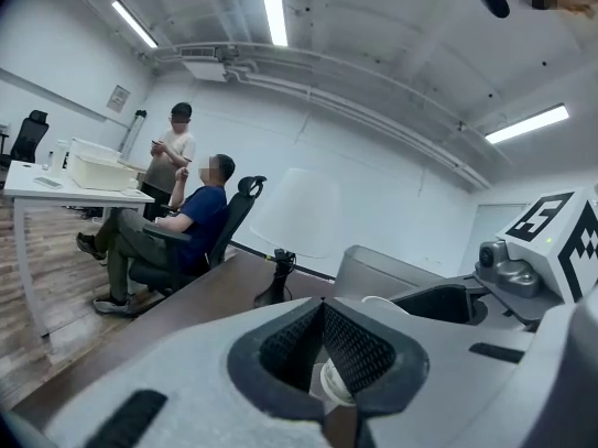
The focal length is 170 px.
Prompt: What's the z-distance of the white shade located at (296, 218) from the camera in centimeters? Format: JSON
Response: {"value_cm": 32.1}

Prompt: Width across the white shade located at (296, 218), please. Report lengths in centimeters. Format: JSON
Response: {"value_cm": 15.7}

